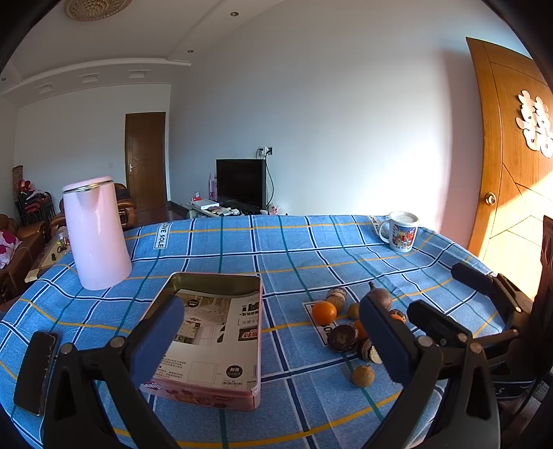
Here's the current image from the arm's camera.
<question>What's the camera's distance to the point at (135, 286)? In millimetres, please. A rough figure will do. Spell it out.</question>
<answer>Three hundred forty-three millimetres</answer>
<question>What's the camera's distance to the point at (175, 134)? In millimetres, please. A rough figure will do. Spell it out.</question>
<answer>Three thousand four hundred seventeen millimetres</answer>
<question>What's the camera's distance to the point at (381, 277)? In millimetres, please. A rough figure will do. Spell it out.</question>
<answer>Three hundred ninety-four millimetres</answer>
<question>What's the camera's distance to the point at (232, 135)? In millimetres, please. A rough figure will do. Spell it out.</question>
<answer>Two thousand one hundred seventy-two millimetres</answer>
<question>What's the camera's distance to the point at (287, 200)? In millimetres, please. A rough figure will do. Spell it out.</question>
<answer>One thousand eight hundred twenty-two millimetres</answer>
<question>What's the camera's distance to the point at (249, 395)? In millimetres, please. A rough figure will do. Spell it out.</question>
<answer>One hundred forty-eight millimetres</answer>
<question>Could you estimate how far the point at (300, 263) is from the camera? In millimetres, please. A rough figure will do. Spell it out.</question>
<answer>Four hundred sixty-five millimetres</answer>
